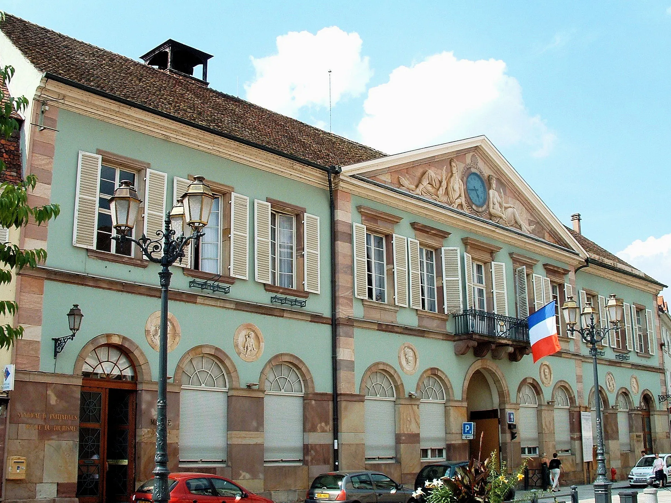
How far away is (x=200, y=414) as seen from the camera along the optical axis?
64.6 ft

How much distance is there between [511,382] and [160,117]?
1555 cm

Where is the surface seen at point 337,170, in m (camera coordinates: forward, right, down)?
(23.64, 0.05, -2.27)

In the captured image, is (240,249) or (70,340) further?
(240,249)

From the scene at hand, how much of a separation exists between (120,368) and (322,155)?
31.4 ft

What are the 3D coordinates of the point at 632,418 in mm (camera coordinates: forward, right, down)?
(36518, 12813, 7197)

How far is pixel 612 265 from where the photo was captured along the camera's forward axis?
1444 inches

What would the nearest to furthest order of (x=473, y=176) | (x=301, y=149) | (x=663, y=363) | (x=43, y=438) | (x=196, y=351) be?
1. (x=43, y=438)
2. (x=196, y=351)
3. (x=301, y=149)
4. (x=473, y=176)
5. (x=663, y=363)

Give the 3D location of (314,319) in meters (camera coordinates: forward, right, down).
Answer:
(22.58, -0.55, 1.82)

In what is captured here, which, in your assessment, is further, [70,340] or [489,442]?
[489,442]

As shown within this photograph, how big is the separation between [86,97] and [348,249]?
8571 mm

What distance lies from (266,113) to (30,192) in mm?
11498

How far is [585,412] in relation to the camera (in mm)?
32553

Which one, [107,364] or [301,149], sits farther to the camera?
[301,149]

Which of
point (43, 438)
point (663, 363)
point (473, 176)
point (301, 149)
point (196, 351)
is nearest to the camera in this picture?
point (43, 438)

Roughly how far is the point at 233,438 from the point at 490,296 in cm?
1179

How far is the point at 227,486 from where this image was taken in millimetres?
16862

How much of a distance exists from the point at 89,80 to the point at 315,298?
26.3 feet

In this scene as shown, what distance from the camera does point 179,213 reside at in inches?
509

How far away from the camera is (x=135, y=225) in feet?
62.0

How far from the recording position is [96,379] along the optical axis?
708 inches

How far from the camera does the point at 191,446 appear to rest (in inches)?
762

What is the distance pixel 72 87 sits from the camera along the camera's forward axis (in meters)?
18.2
